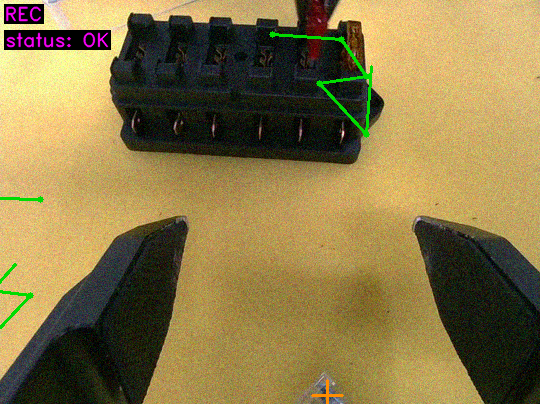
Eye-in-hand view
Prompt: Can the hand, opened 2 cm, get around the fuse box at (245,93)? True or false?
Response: false

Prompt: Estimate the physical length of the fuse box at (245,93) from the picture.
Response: 9.6 cm

